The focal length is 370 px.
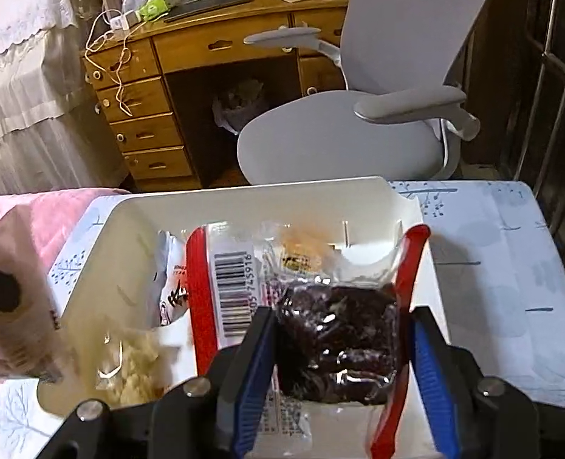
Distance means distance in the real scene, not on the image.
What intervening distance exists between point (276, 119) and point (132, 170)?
2.707 ft

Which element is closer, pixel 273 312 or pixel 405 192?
pixel 273 312

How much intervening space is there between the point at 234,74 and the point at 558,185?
139.2 centimetres

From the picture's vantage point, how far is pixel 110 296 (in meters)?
0.340

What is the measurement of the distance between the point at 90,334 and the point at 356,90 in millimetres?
945

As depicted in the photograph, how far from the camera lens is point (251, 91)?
1.559 metres

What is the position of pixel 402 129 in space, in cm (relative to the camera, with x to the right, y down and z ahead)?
(28.3, -24.2, 83.7)

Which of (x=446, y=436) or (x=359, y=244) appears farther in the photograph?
(x=359, y=244)

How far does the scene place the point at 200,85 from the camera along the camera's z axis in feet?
4.660

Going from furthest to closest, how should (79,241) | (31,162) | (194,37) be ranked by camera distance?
1. (31,162)
2. (194,37)
3. (79,241)

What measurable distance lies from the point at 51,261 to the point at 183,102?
0.871 meters

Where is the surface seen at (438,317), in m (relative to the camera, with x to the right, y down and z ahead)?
(0.100, 0.059, 0.224)

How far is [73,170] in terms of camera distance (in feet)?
4.558

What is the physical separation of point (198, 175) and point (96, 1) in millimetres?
881

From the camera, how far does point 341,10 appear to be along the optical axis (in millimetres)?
926

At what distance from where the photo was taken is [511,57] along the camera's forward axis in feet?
2.207

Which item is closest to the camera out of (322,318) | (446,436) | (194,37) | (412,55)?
(446,436)

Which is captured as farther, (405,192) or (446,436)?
(405,192)

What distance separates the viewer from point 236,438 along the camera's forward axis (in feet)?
0.220

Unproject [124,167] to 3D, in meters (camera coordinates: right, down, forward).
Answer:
(-0.724, -0.268, 1.568)

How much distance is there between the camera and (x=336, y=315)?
0.344ft

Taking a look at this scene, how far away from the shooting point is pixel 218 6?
1.064 m

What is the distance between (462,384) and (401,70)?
2.668 ft
